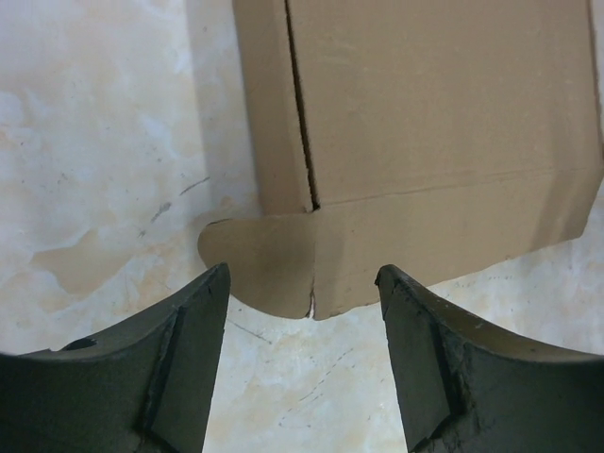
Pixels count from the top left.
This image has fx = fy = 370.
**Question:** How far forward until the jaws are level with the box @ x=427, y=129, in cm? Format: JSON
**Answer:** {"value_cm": 8.7}

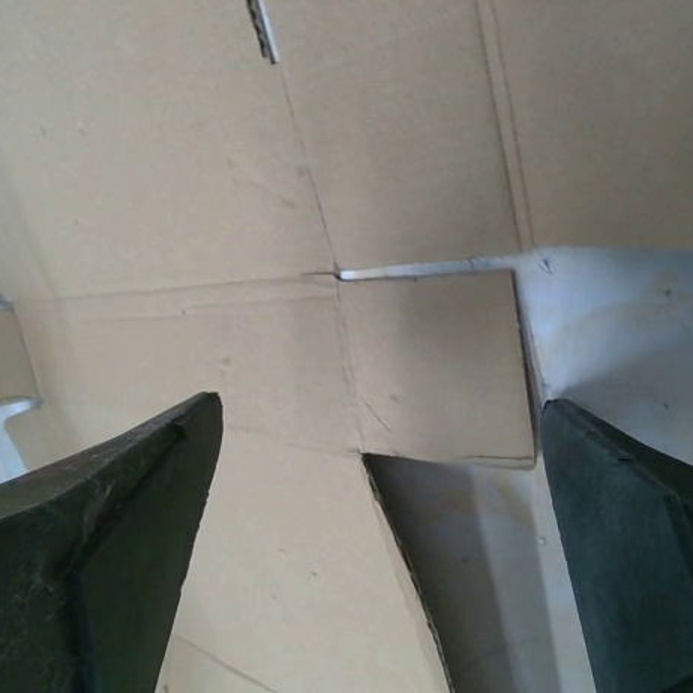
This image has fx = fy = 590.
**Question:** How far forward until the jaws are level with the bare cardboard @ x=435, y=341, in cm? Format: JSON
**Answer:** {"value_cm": 2.4}

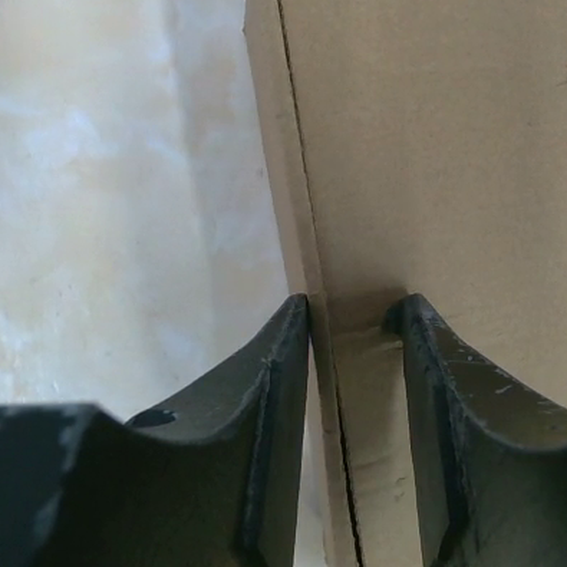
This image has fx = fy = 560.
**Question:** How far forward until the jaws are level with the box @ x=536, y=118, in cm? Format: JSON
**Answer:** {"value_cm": 4.6}

